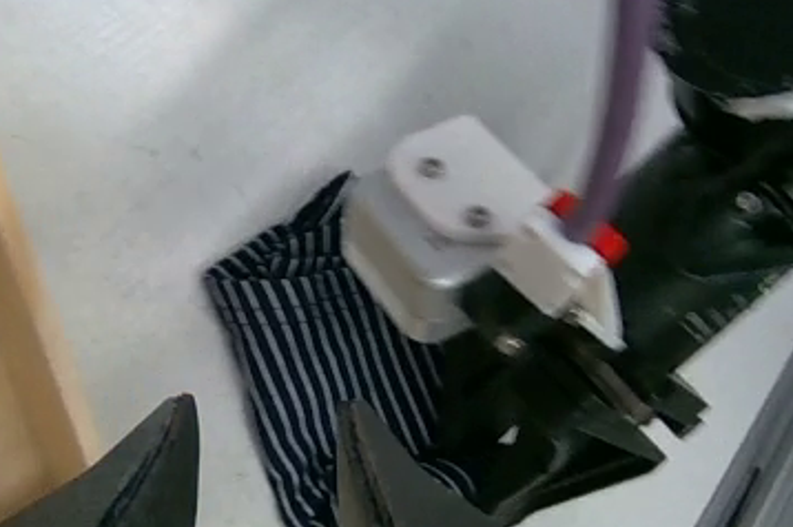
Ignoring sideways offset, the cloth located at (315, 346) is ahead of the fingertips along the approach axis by 12.2 centimeters.
